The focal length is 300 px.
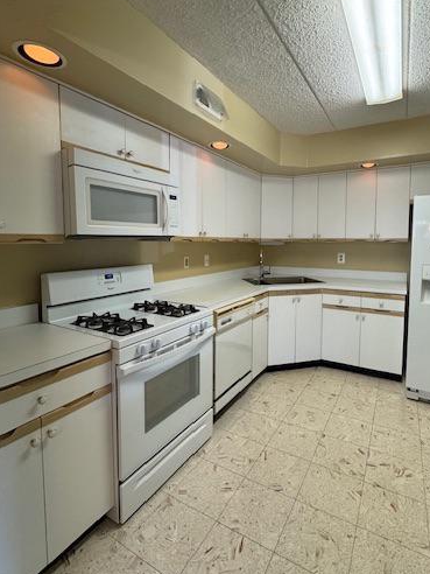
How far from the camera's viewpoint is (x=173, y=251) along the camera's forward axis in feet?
8.79

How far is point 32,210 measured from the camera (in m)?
1.47

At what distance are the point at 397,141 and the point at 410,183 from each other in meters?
0.48

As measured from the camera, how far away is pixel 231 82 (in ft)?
6.39

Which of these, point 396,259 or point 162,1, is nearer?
point 162,1

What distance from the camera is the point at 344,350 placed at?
3070 mm

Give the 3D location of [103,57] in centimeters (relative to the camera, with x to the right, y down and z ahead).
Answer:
(-48, -100, 126)

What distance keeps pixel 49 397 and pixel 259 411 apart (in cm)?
173

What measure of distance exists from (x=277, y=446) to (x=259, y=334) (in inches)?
39.3

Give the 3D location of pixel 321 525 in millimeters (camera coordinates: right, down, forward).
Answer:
(540, 1179, 1556)

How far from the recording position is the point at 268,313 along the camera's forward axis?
303cm

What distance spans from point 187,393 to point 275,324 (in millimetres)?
1361

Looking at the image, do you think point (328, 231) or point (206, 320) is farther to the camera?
point (328, 231)

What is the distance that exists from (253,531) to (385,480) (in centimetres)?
85

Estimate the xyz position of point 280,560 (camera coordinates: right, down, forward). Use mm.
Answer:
(300, 1199, 1410)

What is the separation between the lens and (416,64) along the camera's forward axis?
5.32ft

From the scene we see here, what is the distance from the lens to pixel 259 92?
2074 mm

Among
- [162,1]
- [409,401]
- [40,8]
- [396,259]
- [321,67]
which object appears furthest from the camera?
[396,259]

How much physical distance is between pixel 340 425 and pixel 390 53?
2494 mm

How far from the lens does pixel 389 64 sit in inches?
63.0

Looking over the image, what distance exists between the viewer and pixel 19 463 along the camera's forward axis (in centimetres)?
121

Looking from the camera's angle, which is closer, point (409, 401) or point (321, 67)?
point (321, 67)

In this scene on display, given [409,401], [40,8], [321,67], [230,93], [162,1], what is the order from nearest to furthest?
[40,8] → [162,1] → [321,67] → [230,93] → [409,401]
